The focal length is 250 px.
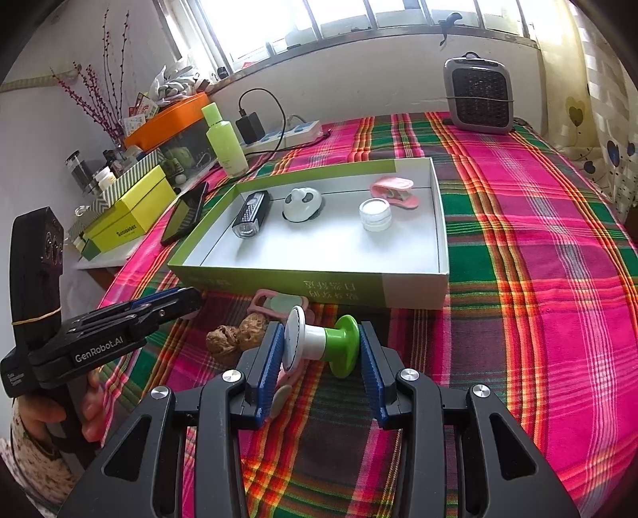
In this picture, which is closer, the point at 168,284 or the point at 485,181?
the point at 485,181

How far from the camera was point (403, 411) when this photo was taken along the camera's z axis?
6.6cm

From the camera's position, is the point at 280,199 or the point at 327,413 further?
the point at 280,199

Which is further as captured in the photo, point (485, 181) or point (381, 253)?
point (485, 181)

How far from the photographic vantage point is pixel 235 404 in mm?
69

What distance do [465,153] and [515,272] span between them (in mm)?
207

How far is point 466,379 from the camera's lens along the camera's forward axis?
0.107m

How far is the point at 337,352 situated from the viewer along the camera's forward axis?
0.110 metres

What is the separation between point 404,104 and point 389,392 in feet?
2.101

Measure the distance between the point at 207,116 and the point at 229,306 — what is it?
1.167 feet

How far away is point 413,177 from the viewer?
22.1 cm

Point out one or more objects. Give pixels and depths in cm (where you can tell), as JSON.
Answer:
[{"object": "bike light", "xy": [249, 217], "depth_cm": 24.4}, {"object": "shallow green box", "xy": [315, 285], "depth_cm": 15.5}, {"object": "pink clip", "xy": [395, 191], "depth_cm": 20.5}, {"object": "small clear jar", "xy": [375, 215]}, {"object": "phone", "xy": [186, 217], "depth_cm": 35.5}, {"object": "white panda-like gadget", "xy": [302, 205], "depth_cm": 24.1}]

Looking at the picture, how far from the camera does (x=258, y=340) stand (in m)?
0.143

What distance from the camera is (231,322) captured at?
18.8 cm

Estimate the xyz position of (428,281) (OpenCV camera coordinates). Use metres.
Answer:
(0.060, 0.008, 0.124)

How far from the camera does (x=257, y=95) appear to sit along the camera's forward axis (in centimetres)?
55.0

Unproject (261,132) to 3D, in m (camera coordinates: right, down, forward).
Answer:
(-0.127, -0.311, 0.493)

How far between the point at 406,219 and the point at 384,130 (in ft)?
0.900
